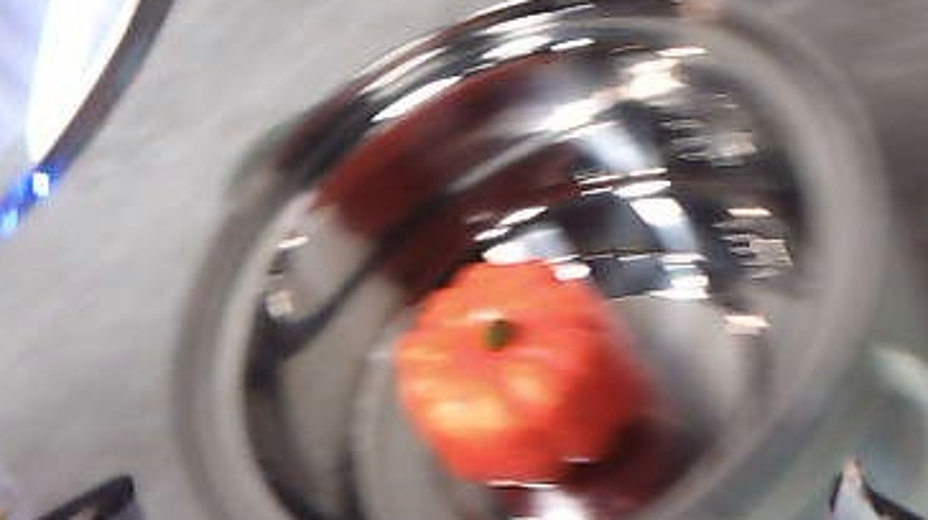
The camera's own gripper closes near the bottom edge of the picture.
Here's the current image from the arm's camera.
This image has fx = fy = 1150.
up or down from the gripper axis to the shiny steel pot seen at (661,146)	Down.
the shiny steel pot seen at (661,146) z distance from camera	423 millimeters.
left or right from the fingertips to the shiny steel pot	Right.
